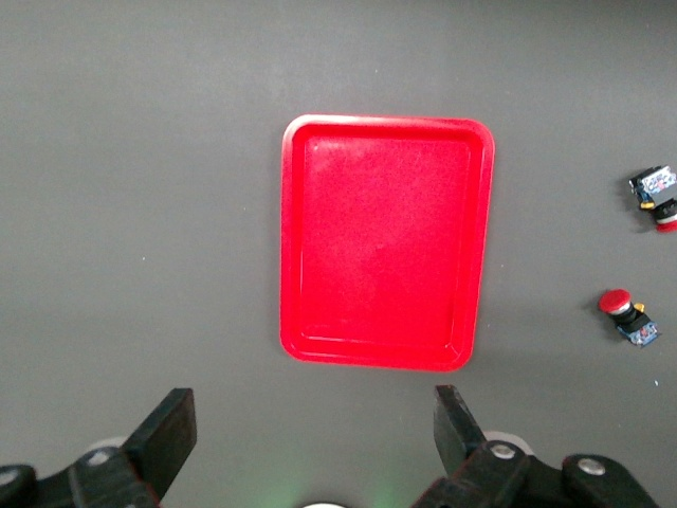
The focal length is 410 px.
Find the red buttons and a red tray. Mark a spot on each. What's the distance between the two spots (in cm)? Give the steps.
Red buttons: at (630, 315), depth ≈ 51.9 cm
Red tray: at (386, 242), depth ≈ 55.9 cm
Gap in the image plane ≈ 32.3 cm
Depth gap = 55.9 - 51.9 = 4.0 cm
Total distance = √(gap in the image plane² + depth gap²) = √(32.3² + 4.0²) = 32.5 cm
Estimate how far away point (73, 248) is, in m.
0.598
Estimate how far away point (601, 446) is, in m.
0.588
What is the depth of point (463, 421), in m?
0.122
